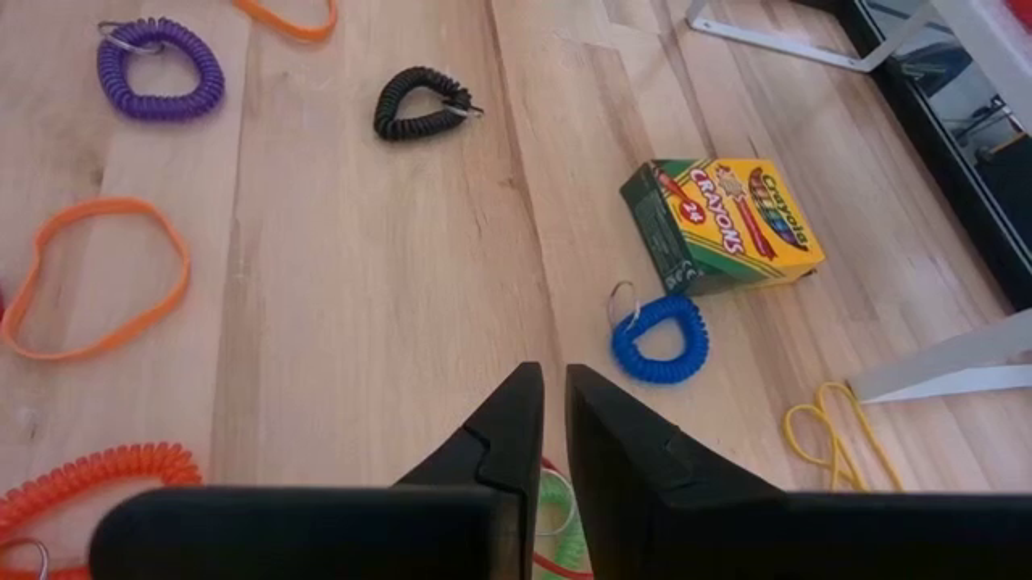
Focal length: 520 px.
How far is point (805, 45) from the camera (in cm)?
46.7
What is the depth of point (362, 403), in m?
0.199
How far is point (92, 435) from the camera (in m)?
0.165
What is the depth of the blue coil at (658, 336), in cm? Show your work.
Actual size ≈ 3.9 cm
Opposite edges: (643, 307), (680, 380)
Size in the image = √((680 - 643)² + (380 - 307)²) = 82 px
Depth = focal length × actual size / size in the image = 520 × 3.9 / 82 = 24.7 cm
